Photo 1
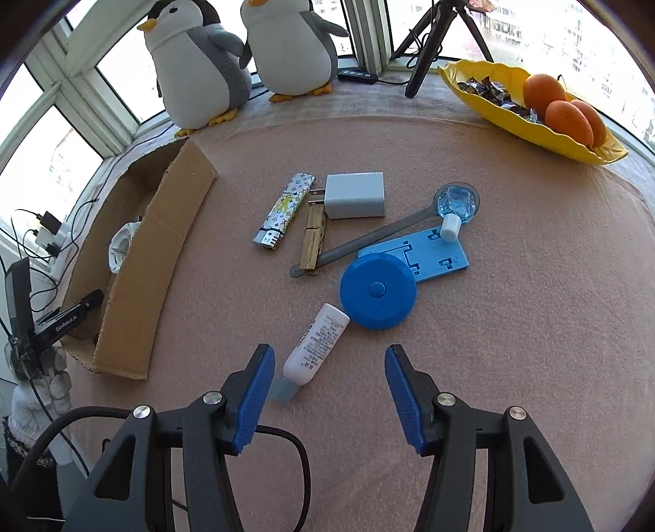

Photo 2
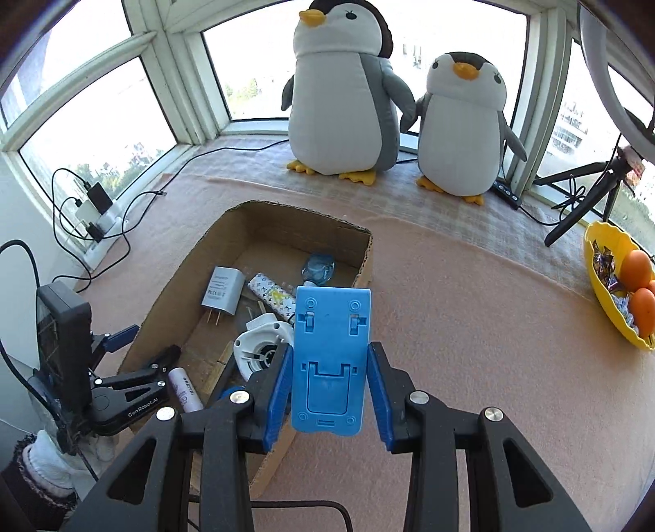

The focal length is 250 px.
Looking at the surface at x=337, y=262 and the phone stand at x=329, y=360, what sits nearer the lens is the phone stand at x=329, y=360.
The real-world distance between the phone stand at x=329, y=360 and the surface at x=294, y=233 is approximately 7.6 in.
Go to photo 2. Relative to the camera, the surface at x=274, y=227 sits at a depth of 11.3 in.
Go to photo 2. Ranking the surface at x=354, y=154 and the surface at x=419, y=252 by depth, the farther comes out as the surface at x=354, y=154.
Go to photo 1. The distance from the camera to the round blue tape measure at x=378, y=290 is 6.2 in.
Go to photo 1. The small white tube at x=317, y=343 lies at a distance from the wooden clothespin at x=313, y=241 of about 3.1 in.
